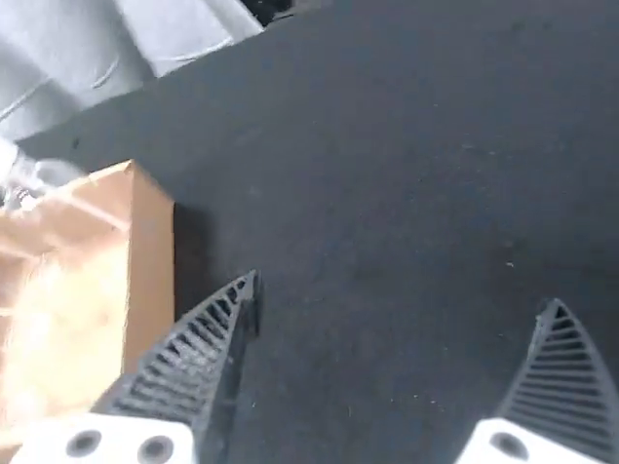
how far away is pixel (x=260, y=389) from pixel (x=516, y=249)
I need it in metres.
About 0.151 metres.

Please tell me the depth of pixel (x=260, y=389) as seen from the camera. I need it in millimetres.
About 236 millimetres.

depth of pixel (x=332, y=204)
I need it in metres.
About 0.275 metres.

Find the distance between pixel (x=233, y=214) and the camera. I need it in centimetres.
About 30.1 centimetres.

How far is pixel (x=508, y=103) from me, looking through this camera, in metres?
About 0.266 metres.

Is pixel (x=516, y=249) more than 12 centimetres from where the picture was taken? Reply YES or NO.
YES.

